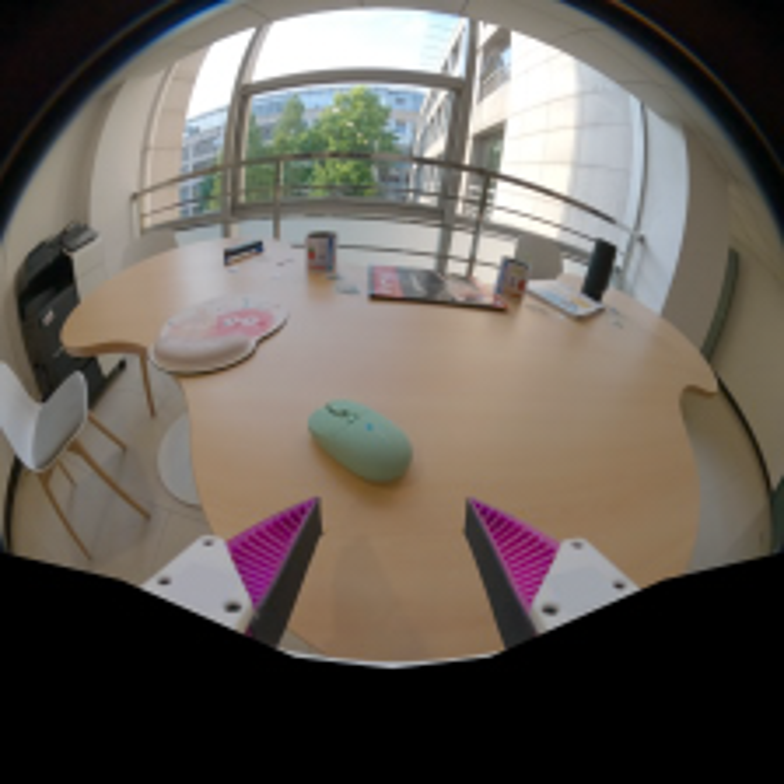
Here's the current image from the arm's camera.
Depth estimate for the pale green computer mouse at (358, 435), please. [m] Close to 0.247 m.
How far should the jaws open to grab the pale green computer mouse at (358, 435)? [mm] My estimate is 53 mm.
